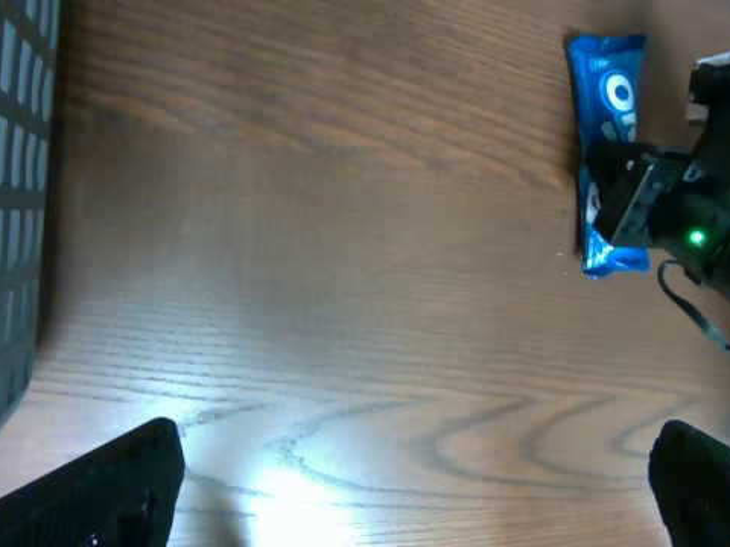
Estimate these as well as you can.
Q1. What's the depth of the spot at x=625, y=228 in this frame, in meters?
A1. 0.316 m.

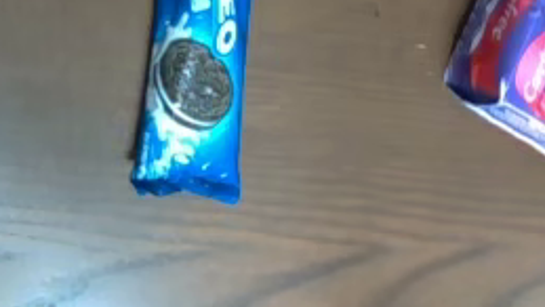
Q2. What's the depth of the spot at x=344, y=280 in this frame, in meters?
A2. 0.435 m.

